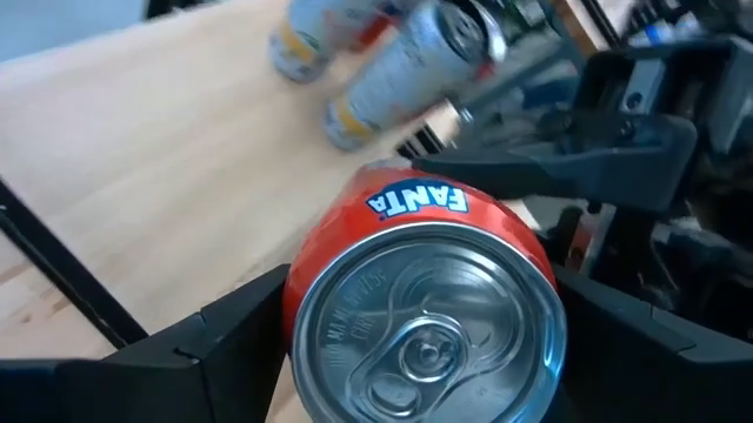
Give the straight-line distance between the can at 425,317 and the tool tip. Report lengths in centimeters. Number only. Answer: 3
